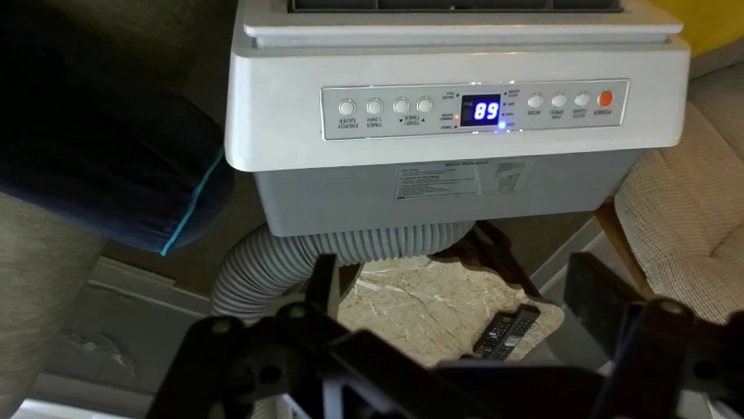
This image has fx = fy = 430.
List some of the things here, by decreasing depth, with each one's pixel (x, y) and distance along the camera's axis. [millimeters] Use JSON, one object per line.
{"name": "black remote control", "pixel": [505, 331], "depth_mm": 940}
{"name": "gray flexible exhaust hose", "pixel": [261, 266], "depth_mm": 758}
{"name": "beige couch", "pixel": [680, 209], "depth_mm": 731}
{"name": "beige couch", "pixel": [46, 259], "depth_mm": 588}
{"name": "white portable air conditioner", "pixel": [344, 115], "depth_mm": 396}
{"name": "dark blue pillow", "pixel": [89, 138], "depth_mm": 367}

